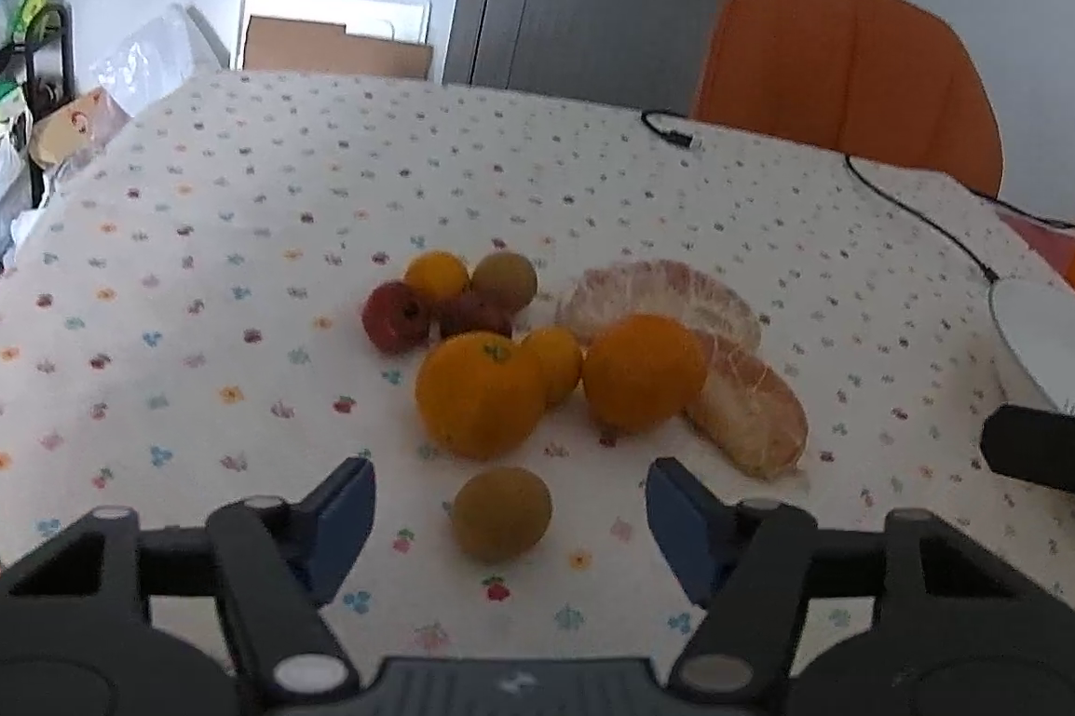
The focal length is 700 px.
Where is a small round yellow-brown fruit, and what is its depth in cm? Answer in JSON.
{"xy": [499, 515], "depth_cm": 17.7}
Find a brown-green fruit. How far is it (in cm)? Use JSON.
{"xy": [504, 279], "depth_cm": 26.5}
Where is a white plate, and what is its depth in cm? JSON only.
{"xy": [1058, 351], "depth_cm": 33.1}
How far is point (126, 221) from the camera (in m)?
0.276
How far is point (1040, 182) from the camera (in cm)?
92.7
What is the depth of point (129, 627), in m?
0.060
